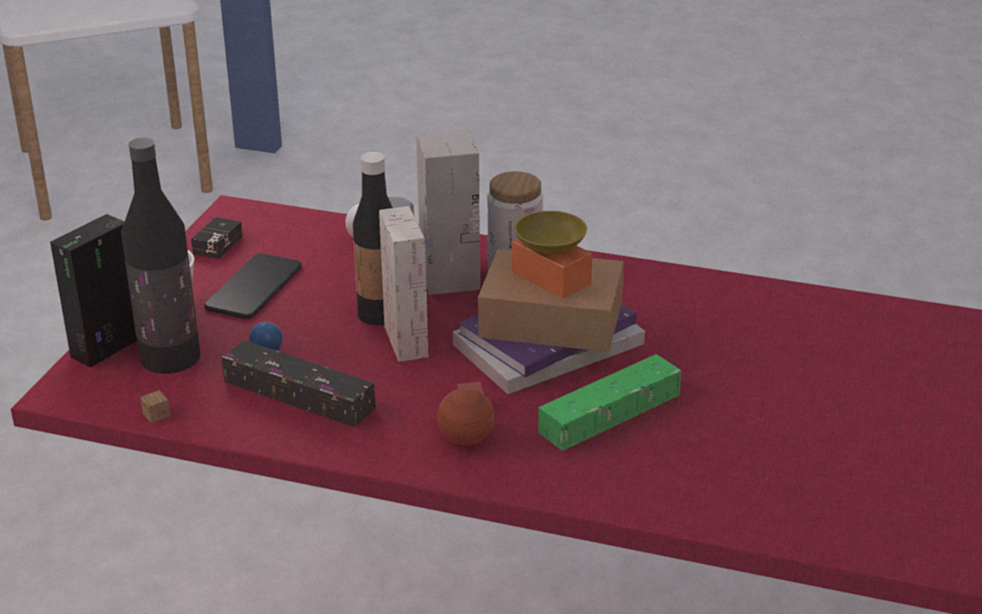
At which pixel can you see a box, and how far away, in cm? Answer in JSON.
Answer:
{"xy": [404, 283], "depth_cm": 191.1}

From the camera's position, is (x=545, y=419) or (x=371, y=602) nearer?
(x=545, y=419)

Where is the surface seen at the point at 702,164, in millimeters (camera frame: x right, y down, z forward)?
(523, -352, 3850)

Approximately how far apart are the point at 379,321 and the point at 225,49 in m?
1.938

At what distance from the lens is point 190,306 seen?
1.928m

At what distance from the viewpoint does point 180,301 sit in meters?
1.906

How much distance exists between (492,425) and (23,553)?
3.860 ft

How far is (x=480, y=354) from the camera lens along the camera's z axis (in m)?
1.944

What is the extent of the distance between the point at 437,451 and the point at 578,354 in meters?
0.243

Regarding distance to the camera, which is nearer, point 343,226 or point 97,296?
point 97,296

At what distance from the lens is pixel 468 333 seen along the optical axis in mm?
1970

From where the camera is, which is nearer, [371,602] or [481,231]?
[371,602]

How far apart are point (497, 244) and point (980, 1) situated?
3192 mm

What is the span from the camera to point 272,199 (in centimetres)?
370.2

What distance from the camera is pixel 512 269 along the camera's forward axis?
1.959m

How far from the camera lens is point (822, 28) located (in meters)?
4.601

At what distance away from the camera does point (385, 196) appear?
6.452 feet

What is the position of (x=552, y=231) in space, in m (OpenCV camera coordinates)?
(0.077, -0.095, 1.948)
